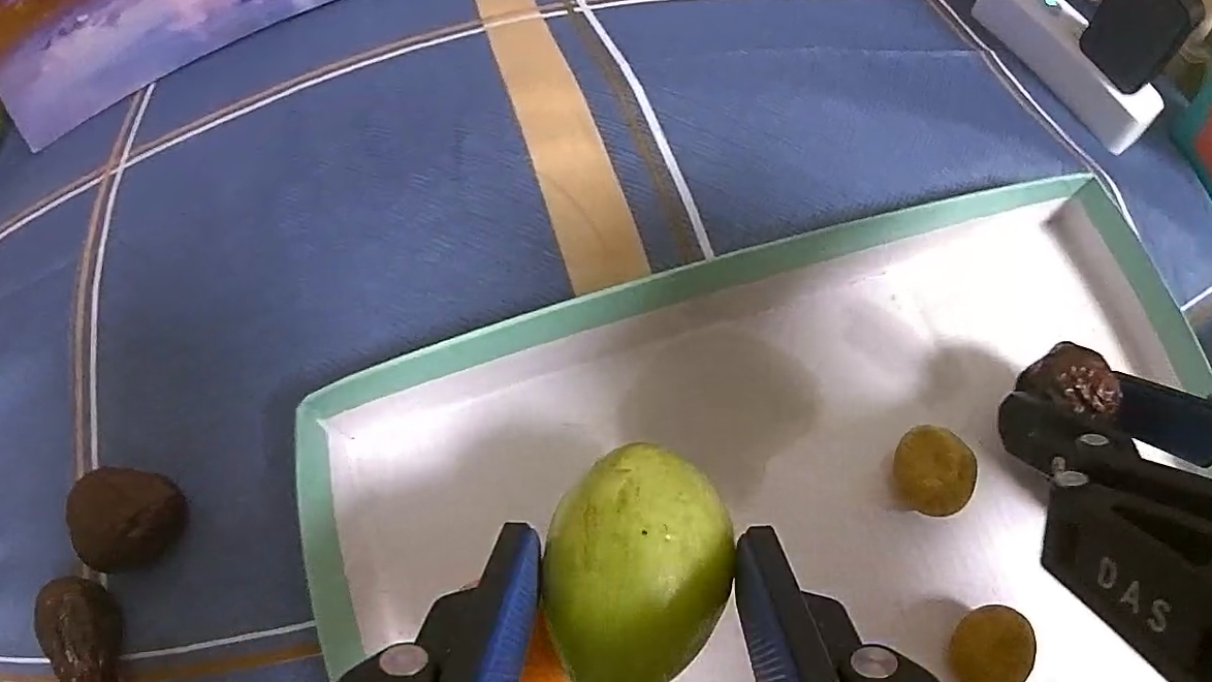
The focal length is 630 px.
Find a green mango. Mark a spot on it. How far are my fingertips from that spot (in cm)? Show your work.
Where the fingertips would meet: at (626, 535), depth: about 13.1 cm
Green mango: at (639, 543), depth: about 10.5 cm
Forward = object depth - fingertip depth = 10.5 - 13.1 = -2.6 cm
Right of the fingertips: about 0.2 cm
Down from the fingertips: about -0.5 cm
Total distance = sqrt(forward^2 + right^2 + down^2) = sqrt((-2.6)^2 + 0.2^2 + (-0.5)^2) = 2.7 cm
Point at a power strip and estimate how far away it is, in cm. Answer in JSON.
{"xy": [1018, 6], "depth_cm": 24.4}
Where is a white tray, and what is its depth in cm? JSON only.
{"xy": [783, 366], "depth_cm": 18.7}
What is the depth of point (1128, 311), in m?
0.190
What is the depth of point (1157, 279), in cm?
17.5
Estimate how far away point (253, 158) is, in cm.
21.8
